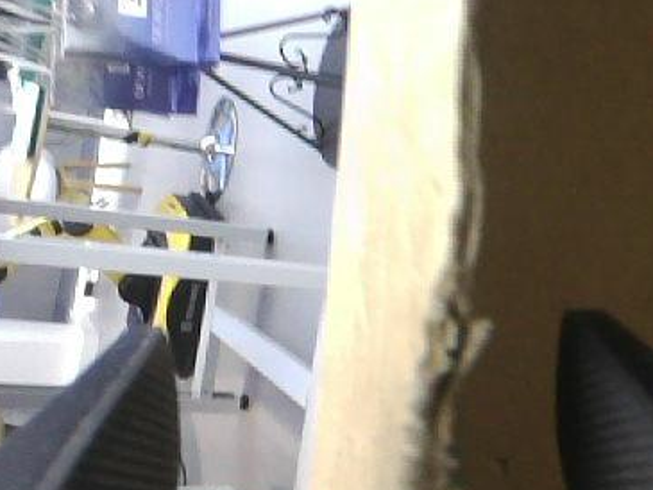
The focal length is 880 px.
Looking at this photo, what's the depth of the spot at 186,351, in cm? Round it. 378 centimeters
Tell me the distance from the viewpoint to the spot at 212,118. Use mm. 4506 millimeters
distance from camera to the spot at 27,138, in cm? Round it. 390 centimeters
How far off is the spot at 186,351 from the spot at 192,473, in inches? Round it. 19 inches
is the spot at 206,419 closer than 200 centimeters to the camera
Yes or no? no
